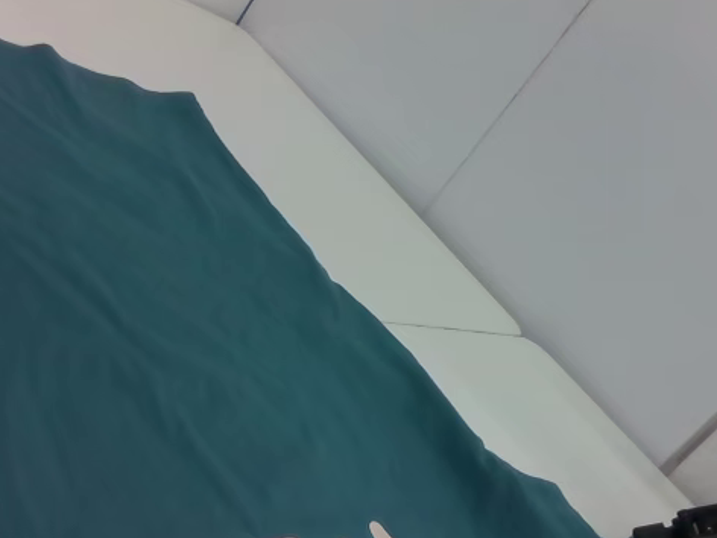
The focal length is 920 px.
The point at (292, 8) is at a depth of 115 centimetres.
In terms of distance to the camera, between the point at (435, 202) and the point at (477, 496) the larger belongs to the point at (435, 202).
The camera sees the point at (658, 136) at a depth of 88 centimetres.
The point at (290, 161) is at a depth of 90 centimetres.
